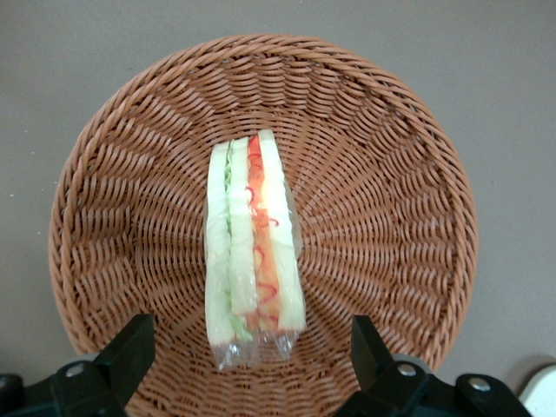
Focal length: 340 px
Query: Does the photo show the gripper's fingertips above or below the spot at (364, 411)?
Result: In the photo, the gripper's fingertips are above the spot at (364, 411).
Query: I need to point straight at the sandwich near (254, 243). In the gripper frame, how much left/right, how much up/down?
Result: It's 0.2 centimeters left and 3.3 centimeters up in the gripper's frame.
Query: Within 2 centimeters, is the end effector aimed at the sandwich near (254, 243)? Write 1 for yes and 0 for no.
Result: 0
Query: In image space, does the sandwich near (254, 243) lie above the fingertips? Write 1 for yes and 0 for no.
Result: 1.
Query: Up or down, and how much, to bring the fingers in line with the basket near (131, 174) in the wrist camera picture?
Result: Moving 6.6 centimeters up aligns it.
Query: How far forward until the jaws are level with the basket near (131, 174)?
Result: Around 10.2 centimeters forward.
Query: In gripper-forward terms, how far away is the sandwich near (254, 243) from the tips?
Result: About 2.4 centimeters, forward only.
